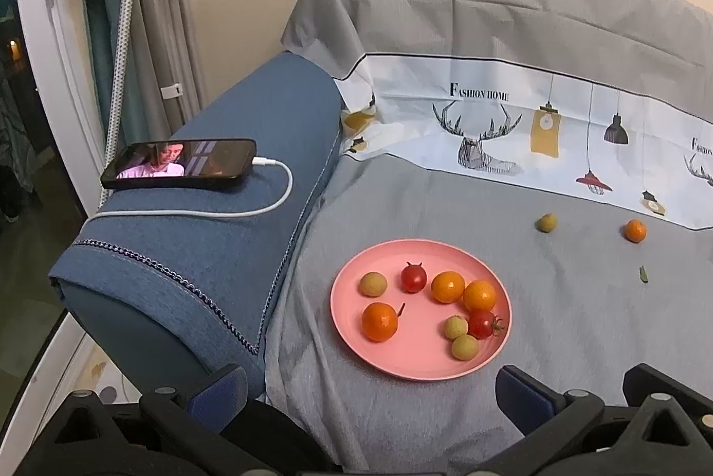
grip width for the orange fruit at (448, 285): 0.037 m.
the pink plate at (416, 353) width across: 0.196 m.
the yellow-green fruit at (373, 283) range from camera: 0.427 m.
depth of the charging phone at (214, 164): 0.332 m.
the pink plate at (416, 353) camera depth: 0.385 m.
